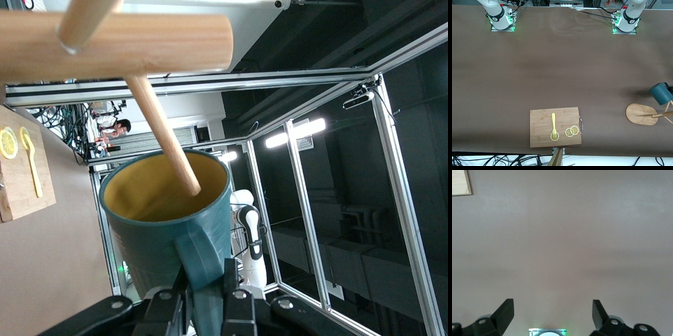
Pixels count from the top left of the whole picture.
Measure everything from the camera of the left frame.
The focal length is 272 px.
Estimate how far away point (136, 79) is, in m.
0.118
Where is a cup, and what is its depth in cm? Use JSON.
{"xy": [155, 232], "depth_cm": 12.5}
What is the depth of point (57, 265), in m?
0.779
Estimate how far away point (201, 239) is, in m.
0.127
